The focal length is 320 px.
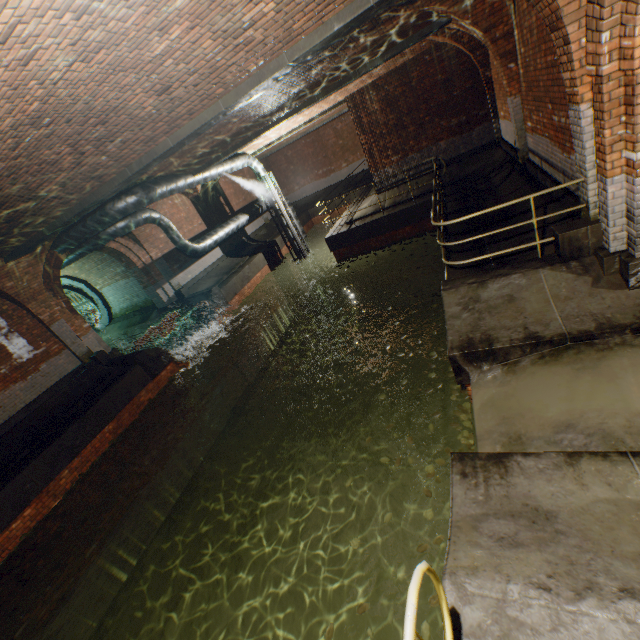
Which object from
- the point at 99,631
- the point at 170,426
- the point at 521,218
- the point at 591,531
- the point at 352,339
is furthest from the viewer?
the point at 352,339

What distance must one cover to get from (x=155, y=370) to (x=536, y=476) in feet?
36.2

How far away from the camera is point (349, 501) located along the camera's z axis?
924 cm

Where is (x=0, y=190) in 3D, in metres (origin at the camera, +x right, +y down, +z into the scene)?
(-5.07, -2.05, 5.07)

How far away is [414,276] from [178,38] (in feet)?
39.0

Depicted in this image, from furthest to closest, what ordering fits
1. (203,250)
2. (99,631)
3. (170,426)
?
1. (203,250)
2. (170,426)
3. (99,631)

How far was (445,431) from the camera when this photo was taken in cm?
925

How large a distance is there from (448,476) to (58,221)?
11302 mm

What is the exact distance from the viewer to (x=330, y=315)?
63.2 feet

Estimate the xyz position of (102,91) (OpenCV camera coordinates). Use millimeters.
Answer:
(-2538, -2667, 3734)

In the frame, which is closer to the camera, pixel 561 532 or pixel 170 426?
pixel 561 532

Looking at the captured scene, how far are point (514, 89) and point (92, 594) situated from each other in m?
16.5

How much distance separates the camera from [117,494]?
924cm

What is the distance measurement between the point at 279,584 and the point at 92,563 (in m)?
4.96

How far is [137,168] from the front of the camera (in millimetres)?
6105

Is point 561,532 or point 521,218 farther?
point 521,218

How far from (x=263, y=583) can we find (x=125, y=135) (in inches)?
413

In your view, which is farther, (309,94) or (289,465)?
(289,465)

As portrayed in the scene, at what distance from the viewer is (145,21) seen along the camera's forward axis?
9.70 feet

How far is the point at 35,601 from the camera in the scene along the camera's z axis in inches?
290

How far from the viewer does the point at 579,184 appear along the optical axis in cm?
459

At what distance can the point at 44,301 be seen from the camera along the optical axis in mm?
10320

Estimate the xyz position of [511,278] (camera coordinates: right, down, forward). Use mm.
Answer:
(3025, -656, 5055)
